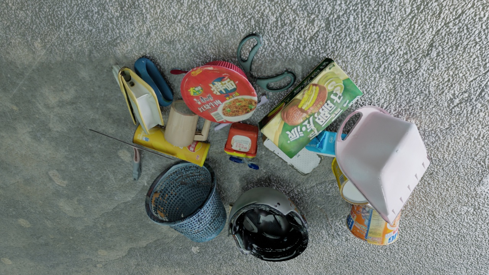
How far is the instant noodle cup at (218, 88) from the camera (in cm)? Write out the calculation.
Edge pixels: (180, 93), (256, 93)
Actual size parallel to the image plane ≈ 18.9 cm
Size in the image = 256 − 180 = 76 px
Focal length ≈ 350 px
Depth = focal length × actual size ÷ size in the image = 350 × 18.9 ÷ 76 = 87.0 cm
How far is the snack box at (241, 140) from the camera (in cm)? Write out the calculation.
Edge pixels: (240, 122), (240, 157)
Actual size parallel to the image plane ≈ 9.6 cm
Size in the image = 157 − 122 = 35 px
Depth = focal length × actual size ÷ size in the image = 350 × 9.6 ÷ 35 = 96.0 cm
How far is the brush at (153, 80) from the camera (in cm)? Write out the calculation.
Edge pixels: (138, 58), (171, 103)
Actual size parallel to the image plane ≈ 14.4 cm
Size in the image = √((171 − 138)² + (103 − 58)²) = 56 px
Depth = focal length × actual size ÷ size in the image = 350 × 14.4 ÷ 56 = 90.0 cm
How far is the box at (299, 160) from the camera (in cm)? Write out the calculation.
Edge pixels: (262, 137), (318, 164)
Actual size parallel to the image plane ≈ 17.4 cm
Size in the image = √((318 − 262)² + (164 − 137)²) = 62 px
Depth = focal length × actual size ÷ size in the image = 350 × 17.4 ÷ 62 = 98.2 cm
